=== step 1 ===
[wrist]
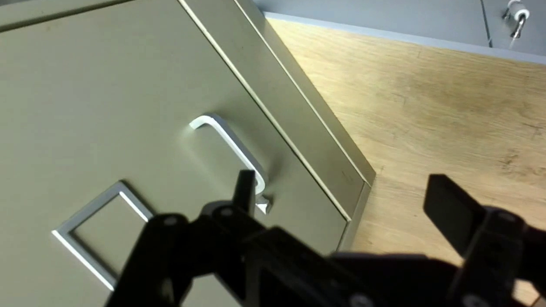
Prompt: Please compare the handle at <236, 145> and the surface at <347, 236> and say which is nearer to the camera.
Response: the handle at <236, 145>

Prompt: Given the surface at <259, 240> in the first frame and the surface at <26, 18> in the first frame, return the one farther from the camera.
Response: the surface at <26, 18> in the first frame

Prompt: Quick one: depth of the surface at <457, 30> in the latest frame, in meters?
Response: 0.482 m

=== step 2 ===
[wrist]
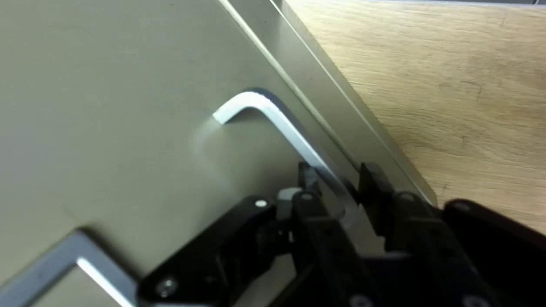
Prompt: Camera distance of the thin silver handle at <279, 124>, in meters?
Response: 0.151 m

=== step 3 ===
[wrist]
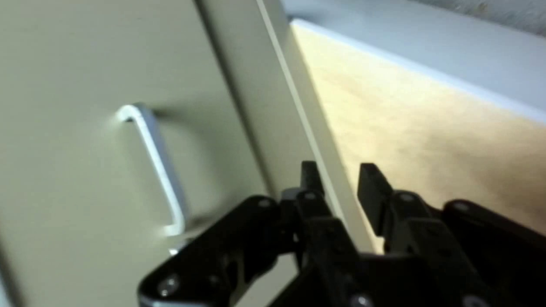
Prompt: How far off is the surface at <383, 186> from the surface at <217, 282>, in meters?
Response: 0.087 m

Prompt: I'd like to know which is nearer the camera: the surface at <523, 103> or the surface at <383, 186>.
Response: the surface at <383, 186>

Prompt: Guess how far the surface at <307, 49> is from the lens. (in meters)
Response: 0.369 m

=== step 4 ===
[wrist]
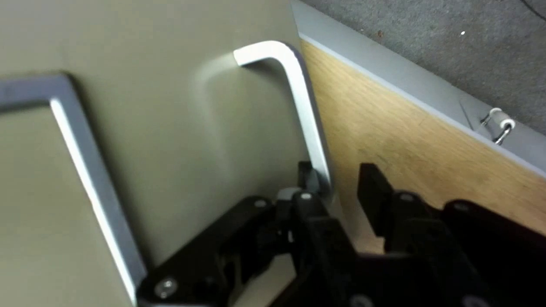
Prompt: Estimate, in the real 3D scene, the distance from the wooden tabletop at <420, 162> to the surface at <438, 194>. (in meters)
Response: 0.041 m

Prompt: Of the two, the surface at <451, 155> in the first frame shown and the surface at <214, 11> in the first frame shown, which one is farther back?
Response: the surface at <451, 155> in the first frame shown

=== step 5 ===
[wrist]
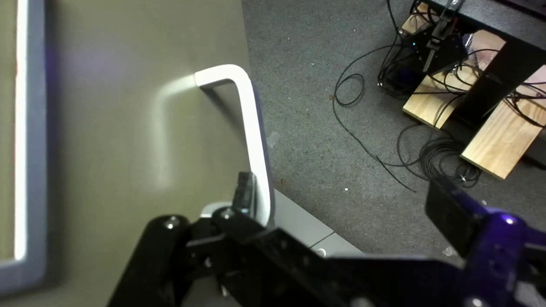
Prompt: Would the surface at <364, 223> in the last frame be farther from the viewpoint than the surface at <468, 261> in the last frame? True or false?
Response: true

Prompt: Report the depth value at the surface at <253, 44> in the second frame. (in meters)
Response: 0.231 m

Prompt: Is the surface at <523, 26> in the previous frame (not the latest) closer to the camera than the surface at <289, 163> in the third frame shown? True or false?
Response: false

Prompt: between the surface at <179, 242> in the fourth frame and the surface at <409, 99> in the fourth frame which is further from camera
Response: the surface at <409, 99> in the fourth frame

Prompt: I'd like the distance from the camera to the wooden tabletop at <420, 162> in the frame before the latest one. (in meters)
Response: 0.357 m

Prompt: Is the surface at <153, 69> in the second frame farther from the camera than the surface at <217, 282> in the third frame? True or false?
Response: true

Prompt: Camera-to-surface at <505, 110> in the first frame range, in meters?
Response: 0.384 m

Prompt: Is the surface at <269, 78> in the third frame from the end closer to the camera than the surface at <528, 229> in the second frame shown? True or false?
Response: false

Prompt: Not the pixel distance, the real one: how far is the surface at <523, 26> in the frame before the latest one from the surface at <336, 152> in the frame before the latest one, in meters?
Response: 1.020 m

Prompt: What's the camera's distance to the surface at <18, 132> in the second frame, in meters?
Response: 0.097 m

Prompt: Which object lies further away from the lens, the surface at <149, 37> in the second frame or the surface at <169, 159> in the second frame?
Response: the surface at <149, 37> in the second frame

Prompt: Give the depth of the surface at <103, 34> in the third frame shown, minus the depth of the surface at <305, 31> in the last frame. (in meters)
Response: -1.209 m

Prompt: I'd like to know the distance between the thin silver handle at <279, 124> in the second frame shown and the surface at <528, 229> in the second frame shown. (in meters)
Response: 0.101 m

